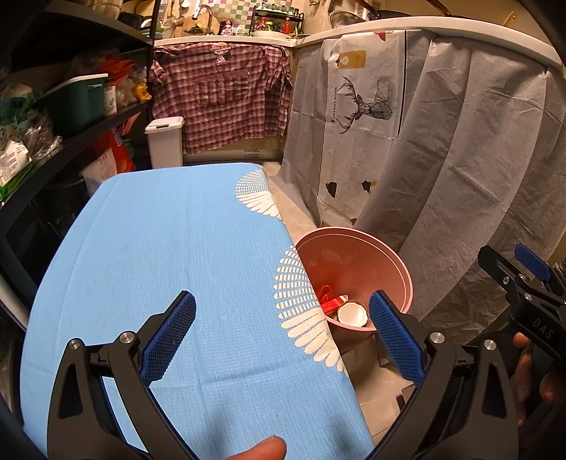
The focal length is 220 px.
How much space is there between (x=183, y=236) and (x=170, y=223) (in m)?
0.048

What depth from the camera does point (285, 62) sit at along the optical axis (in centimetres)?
96.6

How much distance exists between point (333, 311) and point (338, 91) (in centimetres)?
62.8

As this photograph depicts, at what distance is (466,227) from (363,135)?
1.234ft

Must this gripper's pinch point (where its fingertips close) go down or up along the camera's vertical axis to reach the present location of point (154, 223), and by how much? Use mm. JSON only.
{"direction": "up", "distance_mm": 49}

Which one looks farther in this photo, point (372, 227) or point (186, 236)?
point (372, 227)

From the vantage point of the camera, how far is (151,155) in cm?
91.2

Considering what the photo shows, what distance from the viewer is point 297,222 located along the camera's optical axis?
3.091 ft

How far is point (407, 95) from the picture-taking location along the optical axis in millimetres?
385

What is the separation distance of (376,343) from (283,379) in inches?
18.08

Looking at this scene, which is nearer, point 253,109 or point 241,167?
point 241,167

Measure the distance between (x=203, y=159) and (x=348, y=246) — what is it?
3.749 ft

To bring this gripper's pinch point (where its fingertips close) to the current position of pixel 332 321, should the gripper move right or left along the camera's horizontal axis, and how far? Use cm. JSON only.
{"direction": "right", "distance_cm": 7.1}

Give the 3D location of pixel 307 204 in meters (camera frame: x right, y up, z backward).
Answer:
(0.113, 0.124, -1.020)

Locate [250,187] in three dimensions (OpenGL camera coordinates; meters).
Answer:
(-0.076, 0.100, -0.491)

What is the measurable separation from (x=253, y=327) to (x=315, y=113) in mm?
804

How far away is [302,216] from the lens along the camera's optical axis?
982 mm

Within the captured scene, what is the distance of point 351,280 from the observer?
521mm

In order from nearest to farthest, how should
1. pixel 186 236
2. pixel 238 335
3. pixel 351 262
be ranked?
pixel 238 335 → pixel 186 236 → pixel 351 262

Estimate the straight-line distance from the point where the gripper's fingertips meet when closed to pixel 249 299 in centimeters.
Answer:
15.3

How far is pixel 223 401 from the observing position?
0.163 metres

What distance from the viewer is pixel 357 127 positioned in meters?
0.552

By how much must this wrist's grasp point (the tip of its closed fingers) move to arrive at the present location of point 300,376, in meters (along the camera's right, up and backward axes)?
(0.019, -0.121, -0.064)

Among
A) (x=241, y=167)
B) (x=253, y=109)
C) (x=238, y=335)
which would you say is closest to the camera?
(x=238, y=335)

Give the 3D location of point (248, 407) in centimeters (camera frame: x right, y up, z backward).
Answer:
(-3.5, -17.6, -16.2)

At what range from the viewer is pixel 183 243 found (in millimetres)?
326

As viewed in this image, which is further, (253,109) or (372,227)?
(253,109)
